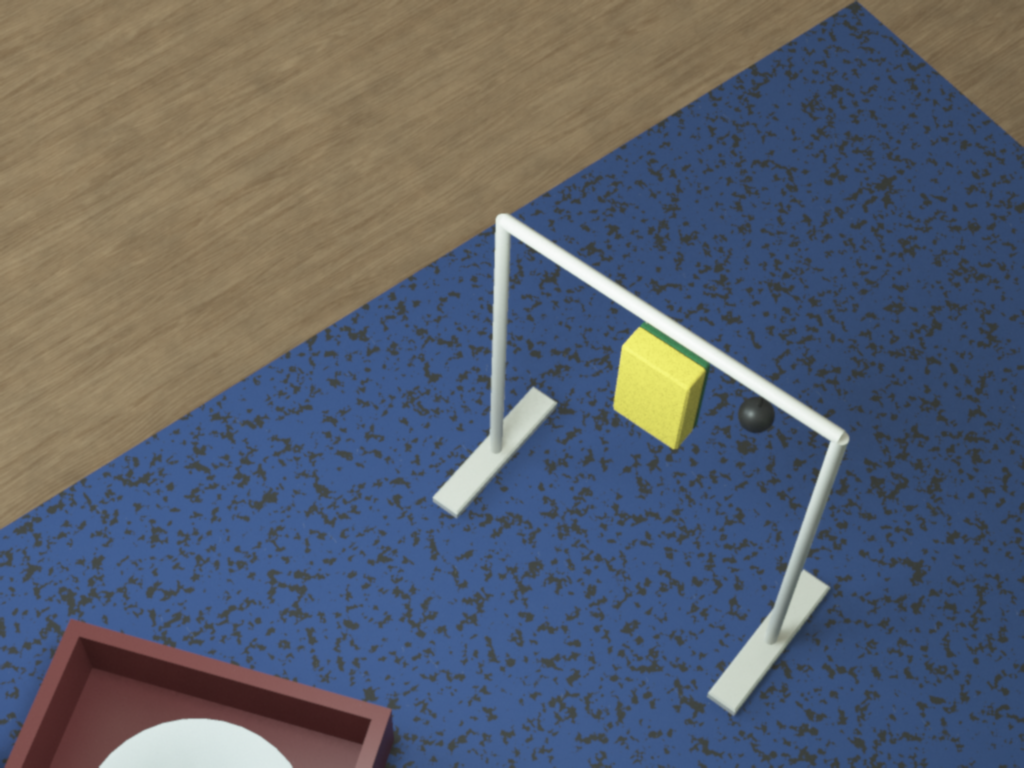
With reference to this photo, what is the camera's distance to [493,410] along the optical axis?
178.7 cm

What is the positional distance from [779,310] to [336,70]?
1220 millimetres

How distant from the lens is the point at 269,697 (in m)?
1.67

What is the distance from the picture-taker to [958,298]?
197.9 centimetres

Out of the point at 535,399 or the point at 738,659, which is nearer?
the point at 738,659

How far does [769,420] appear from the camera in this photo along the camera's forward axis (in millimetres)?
1481

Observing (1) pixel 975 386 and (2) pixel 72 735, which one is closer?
(2) pixel 72 735

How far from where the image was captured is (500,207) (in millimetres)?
2841

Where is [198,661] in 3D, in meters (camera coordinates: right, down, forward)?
(-0.276, 0.245, 1.670)

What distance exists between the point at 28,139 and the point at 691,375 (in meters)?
1.70

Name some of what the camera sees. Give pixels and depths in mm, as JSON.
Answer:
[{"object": "ball", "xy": [756, 415], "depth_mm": 1478}]

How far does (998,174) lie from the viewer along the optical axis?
6.773 ft

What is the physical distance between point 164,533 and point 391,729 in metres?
0.31

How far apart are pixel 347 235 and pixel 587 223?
2.809 feet

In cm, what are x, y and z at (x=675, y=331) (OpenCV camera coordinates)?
(12.7, -4.1, 147.7)

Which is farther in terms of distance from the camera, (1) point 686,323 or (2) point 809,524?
(1) point 686,323

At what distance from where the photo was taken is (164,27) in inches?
118.43

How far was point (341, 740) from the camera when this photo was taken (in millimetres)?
1710
